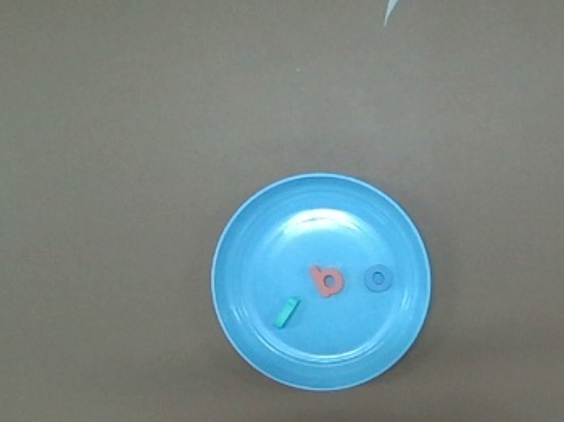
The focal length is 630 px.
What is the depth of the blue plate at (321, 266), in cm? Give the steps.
Physical size ≈ 19.7 cm
Edge pixels: (244, 204), (398, 358)
Apparent size = √((398 - 244)² + (358 - 204)²) = 218 px
Distance from the camera = focal length · physical size / apparent size = 630 · 19.7 / 218 = 56.9 cm
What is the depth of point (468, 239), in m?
0.585
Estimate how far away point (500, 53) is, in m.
0.564
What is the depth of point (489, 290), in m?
0.592
